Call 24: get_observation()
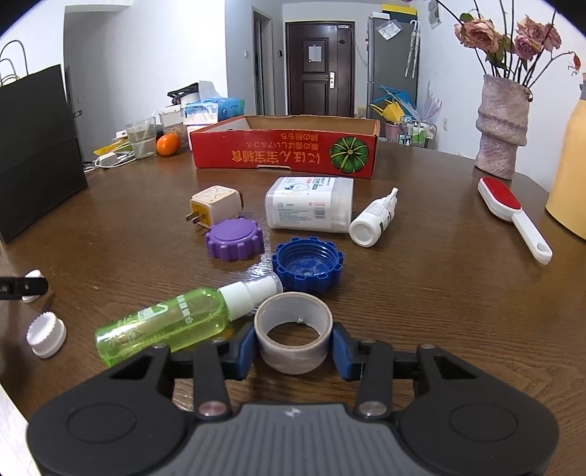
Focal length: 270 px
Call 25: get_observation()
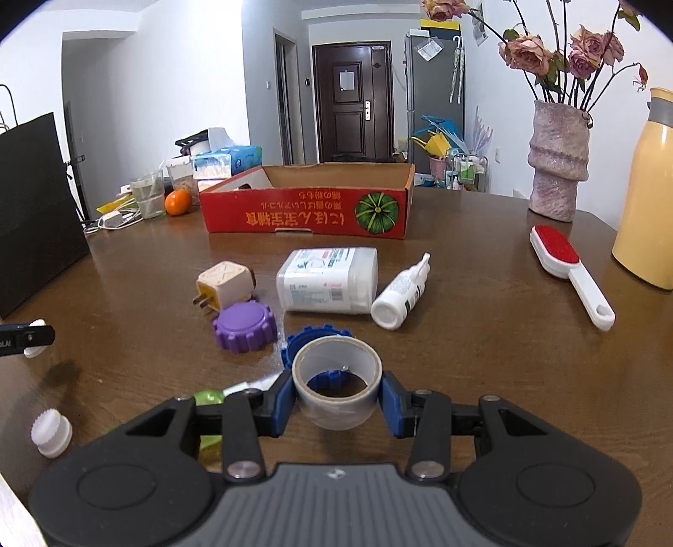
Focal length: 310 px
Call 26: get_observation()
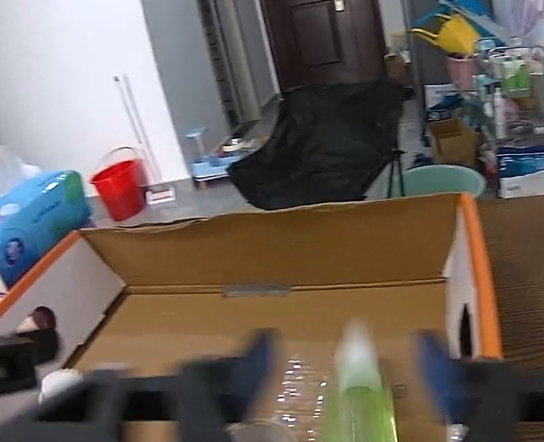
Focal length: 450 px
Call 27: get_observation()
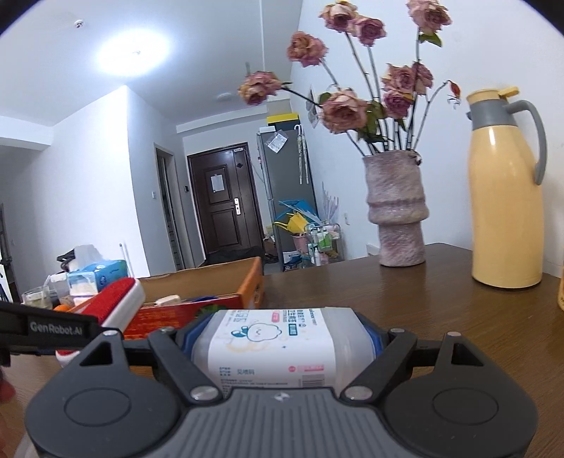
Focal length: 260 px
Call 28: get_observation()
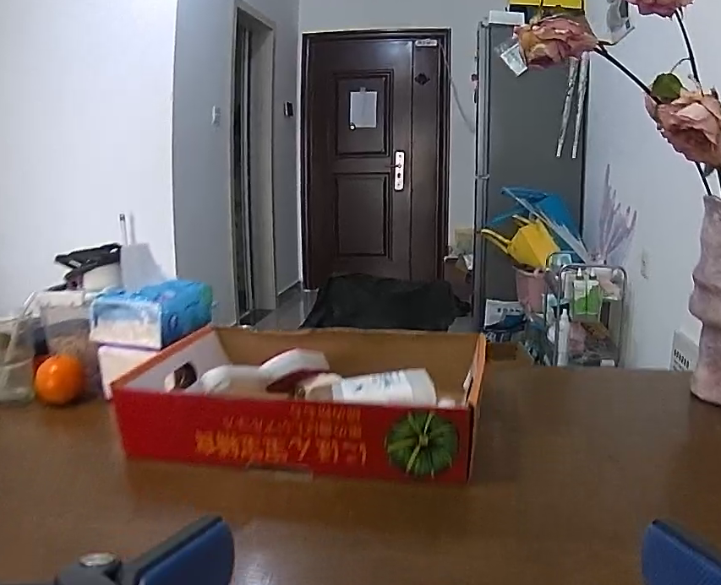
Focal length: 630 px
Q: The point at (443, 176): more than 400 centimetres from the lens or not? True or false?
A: true
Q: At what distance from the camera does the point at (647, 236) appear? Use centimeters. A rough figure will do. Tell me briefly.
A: About 194 centimetres from the camera.
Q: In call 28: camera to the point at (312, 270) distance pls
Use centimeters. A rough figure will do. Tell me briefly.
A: Close to 522 centimetres.
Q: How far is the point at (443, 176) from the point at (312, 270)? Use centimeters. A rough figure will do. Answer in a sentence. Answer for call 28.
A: My estimate is 131 centimetres.
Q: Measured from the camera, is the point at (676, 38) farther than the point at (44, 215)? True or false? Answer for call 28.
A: false
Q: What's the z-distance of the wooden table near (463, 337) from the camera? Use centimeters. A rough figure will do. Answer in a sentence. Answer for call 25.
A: That's 25 centimetres.
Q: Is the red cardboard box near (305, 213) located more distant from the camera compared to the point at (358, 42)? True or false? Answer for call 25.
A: false
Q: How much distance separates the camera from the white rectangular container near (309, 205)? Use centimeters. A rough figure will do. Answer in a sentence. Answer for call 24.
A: I'd say 25 centimetres.
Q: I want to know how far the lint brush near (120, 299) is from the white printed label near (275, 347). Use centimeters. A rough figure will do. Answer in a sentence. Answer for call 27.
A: It's about 18 centimetres.
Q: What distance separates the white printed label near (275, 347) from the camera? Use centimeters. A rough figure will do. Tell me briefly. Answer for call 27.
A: Approximately 9 centimetres.
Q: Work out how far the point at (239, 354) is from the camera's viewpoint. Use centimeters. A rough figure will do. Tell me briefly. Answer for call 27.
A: Depth: 9 centimetres.
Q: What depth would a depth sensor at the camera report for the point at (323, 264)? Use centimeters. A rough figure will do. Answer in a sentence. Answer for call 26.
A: I'd estimate 32 centimetres.
